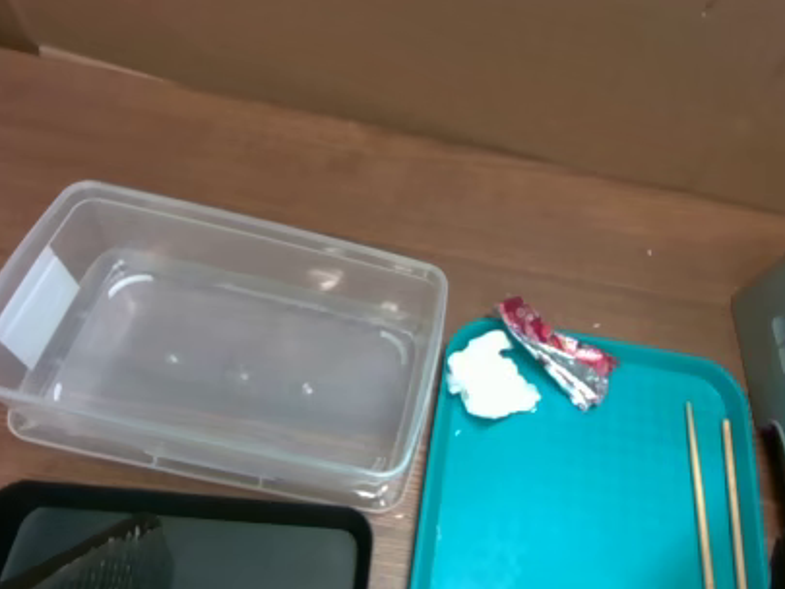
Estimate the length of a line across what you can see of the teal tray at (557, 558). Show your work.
True size ≈ 30.8 cm
Edge pixels: (423, 504), (758, 504)
Size in the image = 758 - 423 = 335 px
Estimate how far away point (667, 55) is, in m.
0.618
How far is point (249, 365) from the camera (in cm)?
55.5
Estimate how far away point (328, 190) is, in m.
0.670
